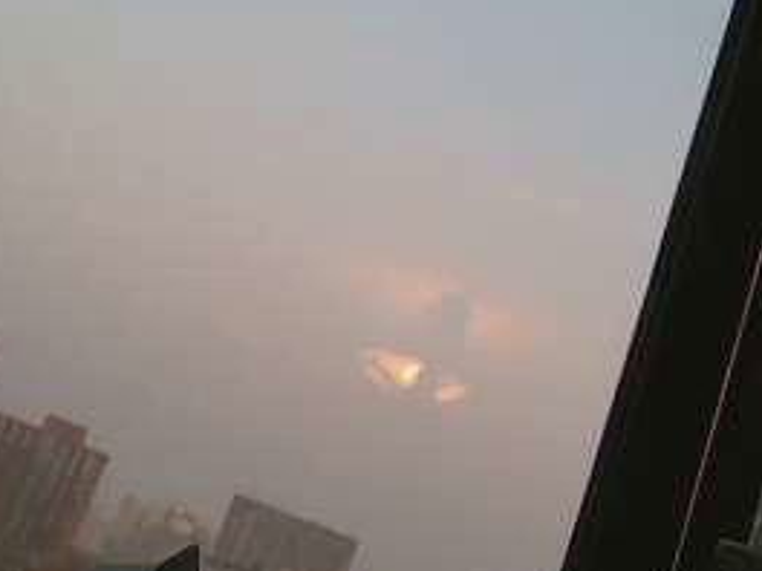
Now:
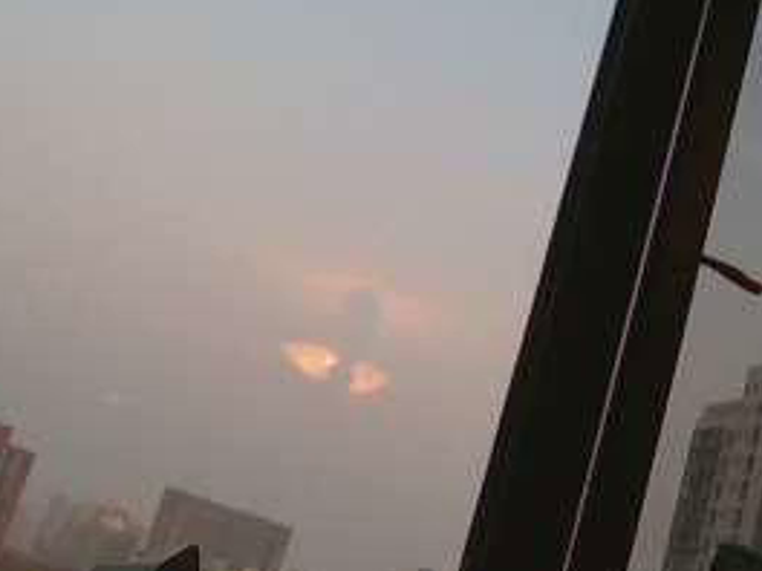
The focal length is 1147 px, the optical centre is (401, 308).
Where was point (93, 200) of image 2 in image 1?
[189, 195]
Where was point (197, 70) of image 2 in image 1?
[298, 66]
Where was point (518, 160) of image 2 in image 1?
[624, 166]
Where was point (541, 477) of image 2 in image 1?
[639, 497]
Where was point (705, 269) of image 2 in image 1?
out of view
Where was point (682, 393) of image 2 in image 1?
out of view
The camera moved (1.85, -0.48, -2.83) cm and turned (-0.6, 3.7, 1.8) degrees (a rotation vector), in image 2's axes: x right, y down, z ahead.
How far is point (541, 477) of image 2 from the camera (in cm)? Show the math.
Match in image 1: (639, 497)
Lens distortion: small
Without the rotation = (639, 497) rotated by (0.6, -3.7, -1.8) degrees = (568, 476)
Shift in x = 568 − 541 = 27 px
Pixels from centre = 568 − 401 = 167 px
Depth = (focal length × move right − pixels from centre × move ahead) / shift = (1147 × 1.85 − 167 × (-2.83)) / 27 = (2121.95 − (-472.61)) / 27 = 2594.56 / 27 = 96.1 cm
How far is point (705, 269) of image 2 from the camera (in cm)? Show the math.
Match in image 1: out of view, so can't triangulate
Depth ≈ 101.6 cm
